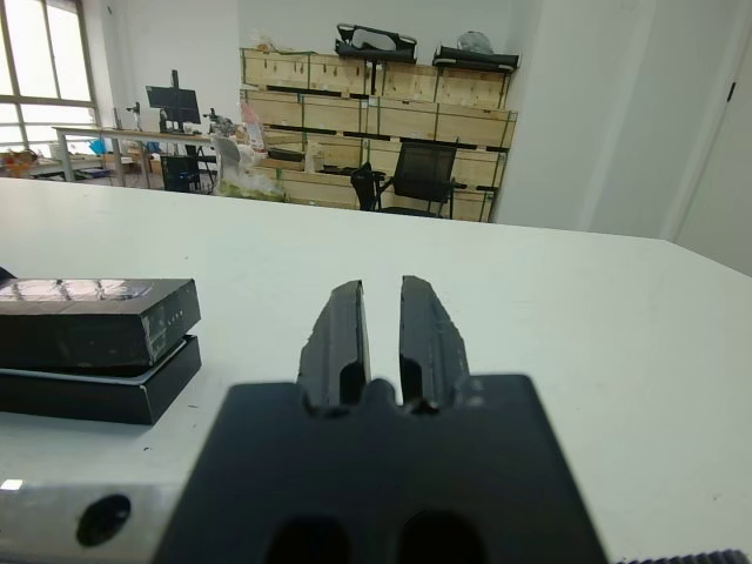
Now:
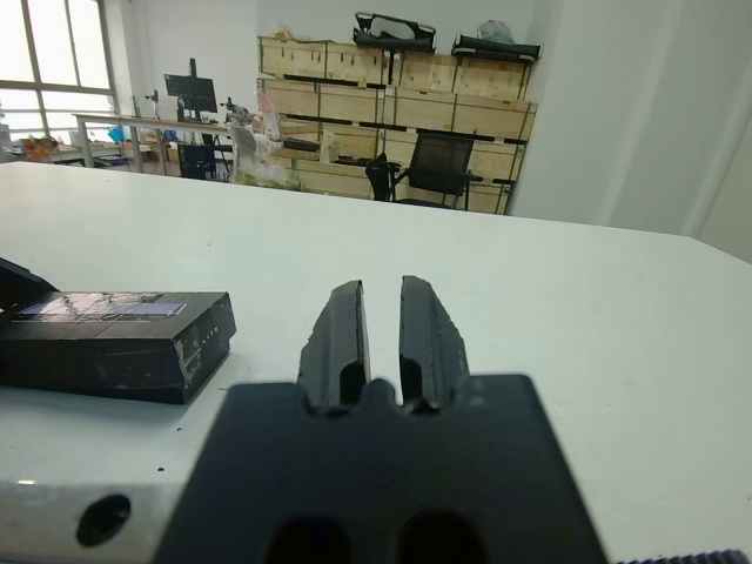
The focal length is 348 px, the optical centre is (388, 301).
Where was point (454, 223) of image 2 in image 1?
[438, 231]
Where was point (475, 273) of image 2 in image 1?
[457, 280]
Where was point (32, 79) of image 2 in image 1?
[11, 92]
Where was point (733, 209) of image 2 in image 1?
[710, 211]
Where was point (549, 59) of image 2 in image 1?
[527, 68]
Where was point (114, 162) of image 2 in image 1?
[95, 175]
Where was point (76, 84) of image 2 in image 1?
[57, 96]
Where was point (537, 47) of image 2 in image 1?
[516, 57]
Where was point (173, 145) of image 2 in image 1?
[156, 156]
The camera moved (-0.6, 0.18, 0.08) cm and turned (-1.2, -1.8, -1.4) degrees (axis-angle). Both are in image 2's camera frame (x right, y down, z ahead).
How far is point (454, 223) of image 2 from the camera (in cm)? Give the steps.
Match in image 1: (438, 231)
Lens distortion: small
With the camera's turn undone = (438, 231) rotated by (1.2, 1.8, 1.4) degrees = (451, 224)
Shift in x = 451 - 454 = -3 px, too small to triangulate
Depth: about 57.5 cm
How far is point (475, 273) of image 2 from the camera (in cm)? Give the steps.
Match in image 1: (457, 280)
Lens distortion: small
With the camera's turn undone = (457, 280) rotated by (1.2, 1.8, 1.4) degrees = (469, 274)
Shift in x = 469 - 475 = -6 px, too small to triangulate
Depth: about 36.8 cm
